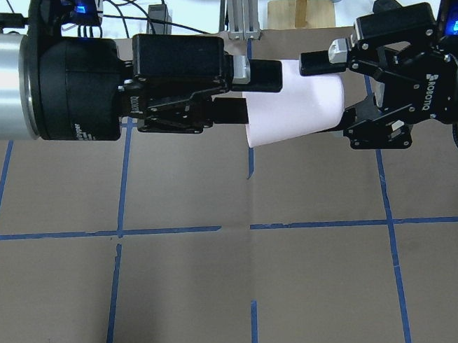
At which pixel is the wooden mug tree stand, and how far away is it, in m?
(300, 12), 1.141 m
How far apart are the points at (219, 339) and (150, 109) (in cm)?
51.4
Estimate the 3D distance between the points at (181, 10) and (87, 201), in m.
0.60
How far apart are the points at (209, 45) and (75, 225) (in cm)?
66.0
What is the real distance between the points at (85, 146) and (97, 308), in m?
0.34
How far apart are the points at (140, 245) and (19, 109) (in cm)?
55.7
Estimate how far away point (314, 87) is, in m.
0.41
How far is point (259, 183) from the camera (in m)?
0.92
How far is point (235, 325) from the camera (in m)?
0.81
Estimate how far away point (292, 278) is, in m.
0.84
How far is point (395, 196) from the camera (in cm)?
89.7
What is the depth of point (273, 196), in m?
0.91
